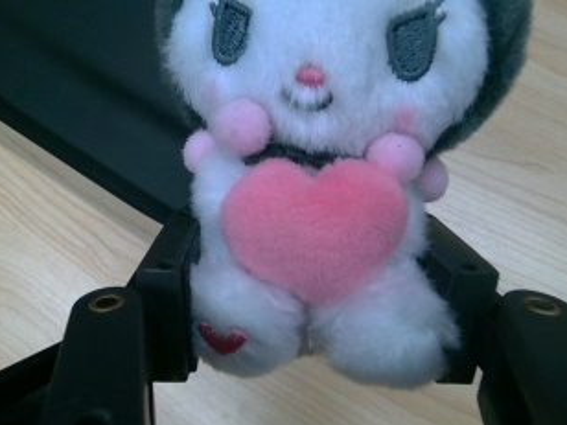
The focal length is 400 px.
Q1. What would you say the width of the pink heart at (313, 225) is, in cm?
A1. Probably around 3cm.

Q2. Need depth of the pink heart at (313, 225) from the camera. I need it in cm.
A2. The depth is 6cm.

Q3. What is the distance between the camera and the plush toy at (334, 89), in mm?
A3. It's 58mm away.

